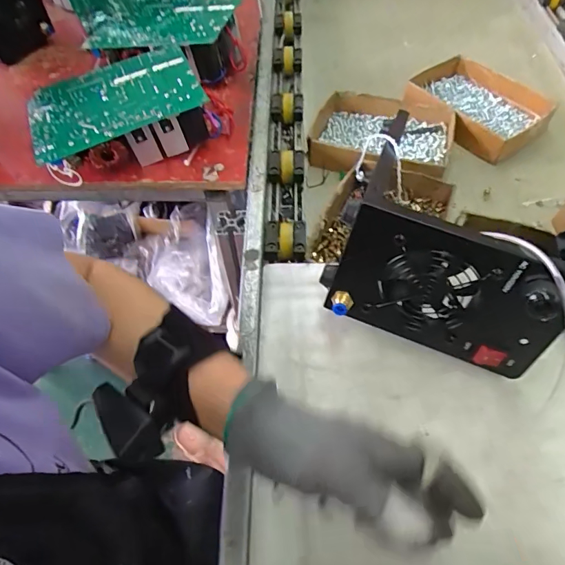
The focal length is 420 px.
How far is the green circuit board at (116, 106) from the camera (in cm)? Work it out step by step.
Endpoints: (29, 132), (192, 69)
Actual size ≈ 24.1 cm
Size in pixels = √((192 − 29)² + (132 − 69)²) = 175 px
Depth = focal length × actual size ÷ size in pixels = 420 × 24.1 ÷ 175 = 57.8 cm
